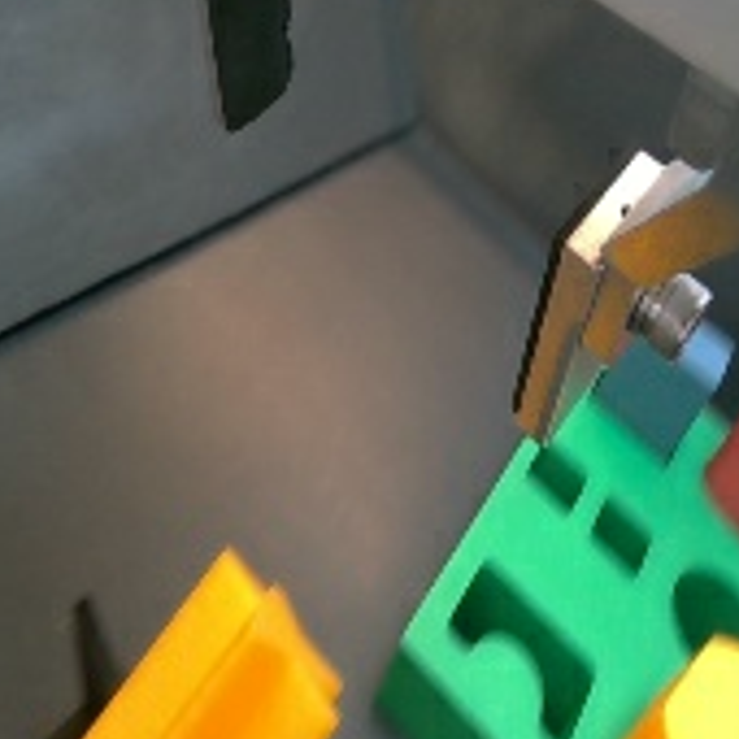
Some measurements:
How far is the spot at pixel (354, 606) located from the spot at pixel (702, 45)? Report lengths in millimeters. Answer in JSON.
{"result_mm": 303}
For this photo, is the spot at pixel (454, 36) or the spot at pixel (67, 80) closer to the camera? Answer in JSON.
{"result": "spot at pixel (67, 80)"}
Now find how far the spot at pixel (502, 267) is from the spot at pixel (454, 36). Report lengths in millimeters. Answer in JSON.
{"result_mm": 159}
quick q: the spot at pixel (689, 389) under 600 mm from the cam? Answer in JSON.
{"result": true}
